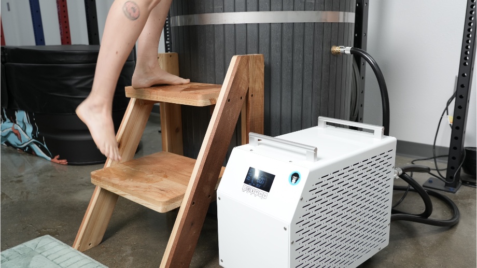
Range to the black hose located at column 380, row 84? I need it in m.
2.34 m.

Give me the depth of the wooden step stool. I need it in m.
2.21 m.

I'm checking: the metal band on tub further than 0.87 m from the camera? (yes/no)
Yes.

Quick one: the point at column 250, row 222 nearer the lens than the point at column 156, row 26? (yes/no)
Yes.

